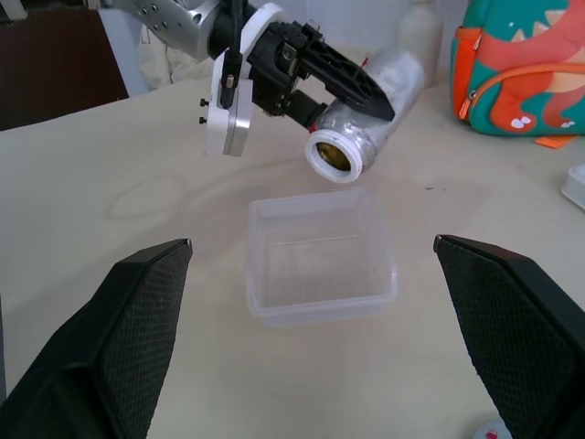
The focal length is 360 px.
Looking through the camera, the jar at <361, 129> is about 25.8 cm away.
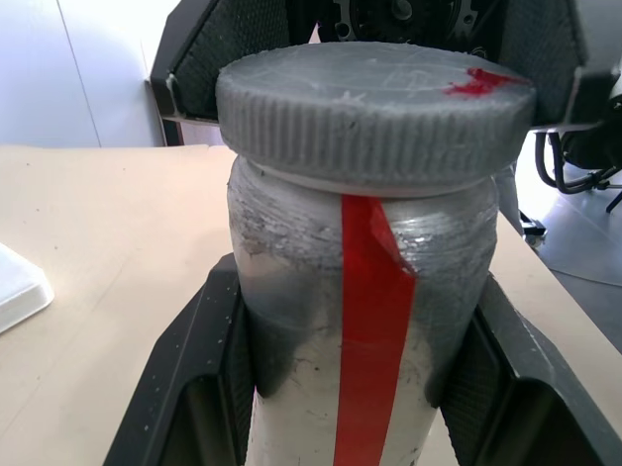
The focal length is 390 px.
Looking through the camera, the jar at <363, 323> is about 5.8 cm away.
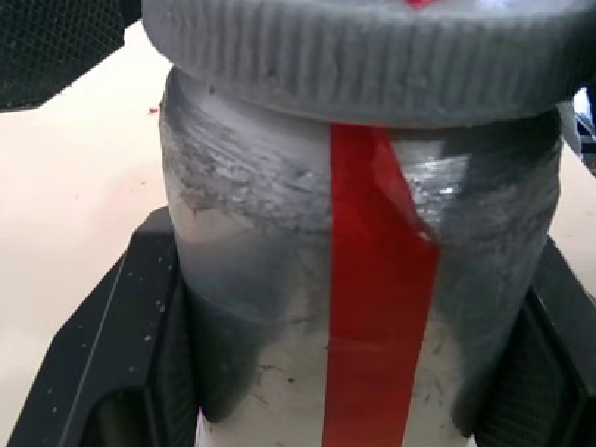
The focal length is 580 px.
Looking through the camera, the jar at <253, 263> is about 5.9 cm away.
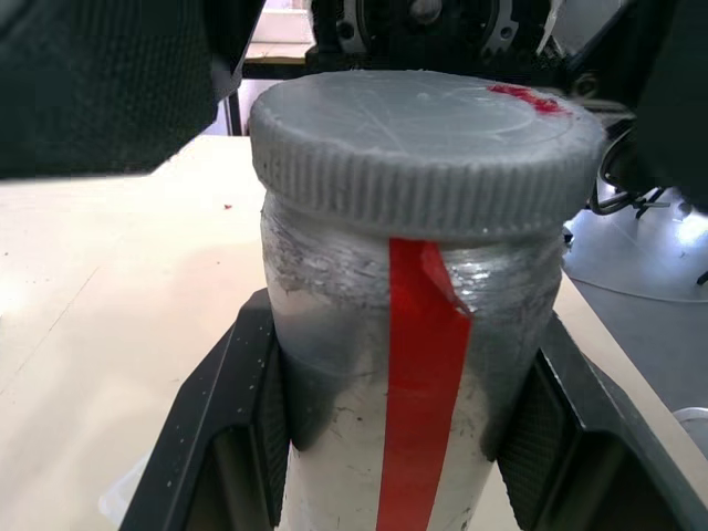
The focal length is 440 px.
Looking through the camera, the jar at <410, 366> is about 5.8 cm away.
